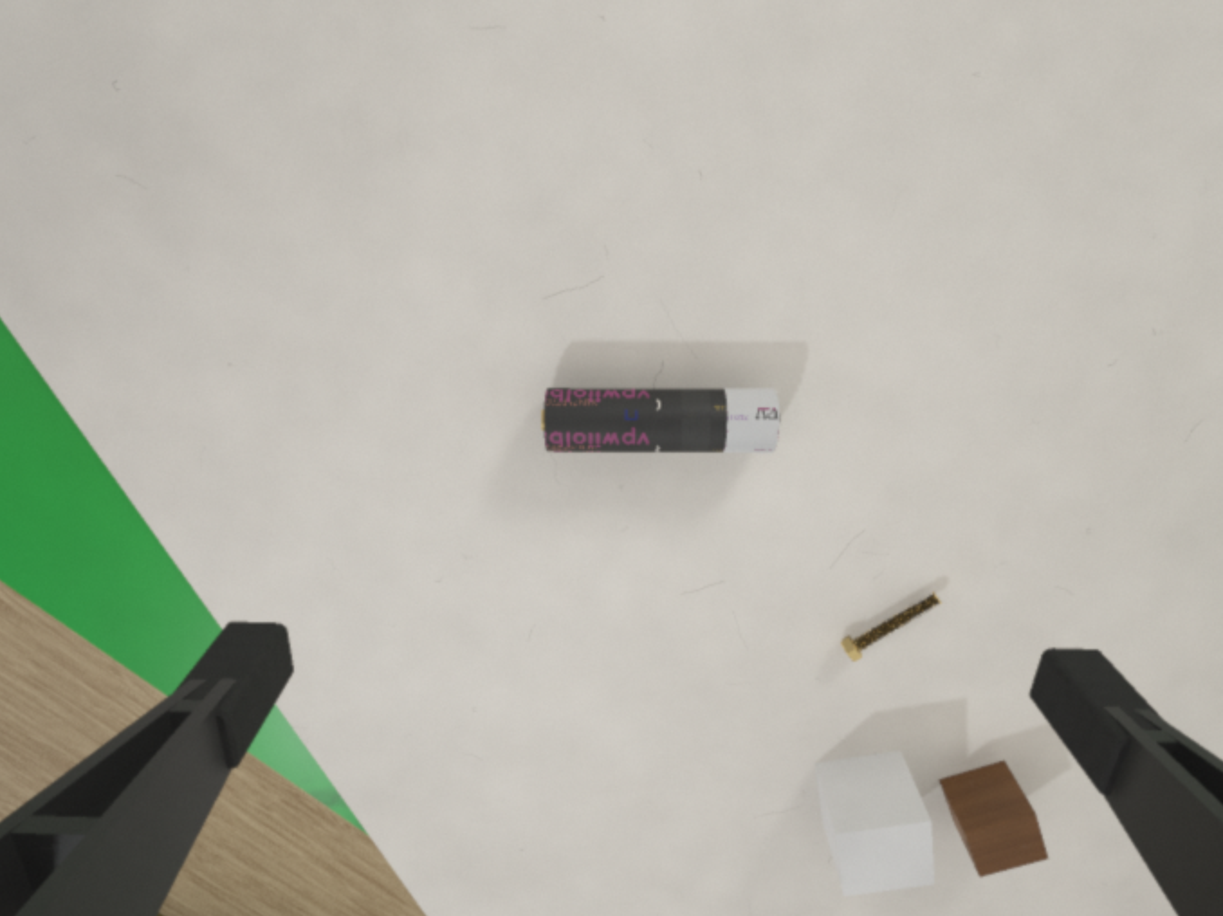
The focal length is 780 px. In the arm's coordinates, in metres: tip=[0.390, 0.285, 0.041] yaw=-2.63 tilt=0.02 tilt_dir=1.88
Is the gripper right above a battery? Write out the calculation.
Battery: pixel (661, 421)
Going straight down, the gripper lands at: (644, 405)
Gap right in the picture ≈ 0.005 m
Gap up in the picture ≈ -0.004 m
Picture right, in the arm's axes = (cos(yaw), sin(yaw)) = (cos(-2.63), sin(-2.63)) = (-0.872, -0.490)
Picture up, in the arm's axes = (-sin(yaw), cos(yaw)) = (0.490, -0.872)
Move = gap right × picture right + gap up × picture up = 0.005 × (-0.872, -0.490) + (-0.004) × (0.490, -0.872) = (-0.006, 0.001) m
Goal = tip + move = (0.390, 0.285) + (-0.006, 0.001) = (0.384, 0.286) m
Distance to move = √((-0.006)² + 0.001²) = 0.006 m
Lined up (within 0.02 m)? 0.006 < 0.02, so yes
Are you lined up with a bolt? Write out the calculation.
Bolt: pixel (888, 626)
Going straight down, the gripper lands at: (644, 405)
Gap right in the picture ≈ 0.086 m
Gap up in the picture ≈ -0.078 m
Picture right, in the arm's axes = (cos(yaw), sin(yaw)) = (cos(-2.63), sin(-2.63)) = (-0.872, -0.490)
Picture up, in the arm's axes = (-sin(yaw), cos(yaw)) = (0.490, -0.872)
Move = gap right × picture right + gap up × picture up = 0.086 × (-0.872, -0.490) + (-0.078) × (0.490, -0.872) = (-0.113, 0.026) m
Goal = tip + move = (0.390, 0.285) + (-0.113, 0.026) = (0.277, 0.311) m
Distance to move = √((-0.113)² + 0.026²) = 0.116 m
Lined up (within 0.02 m)? 0.116 ≥ 0.02, so no
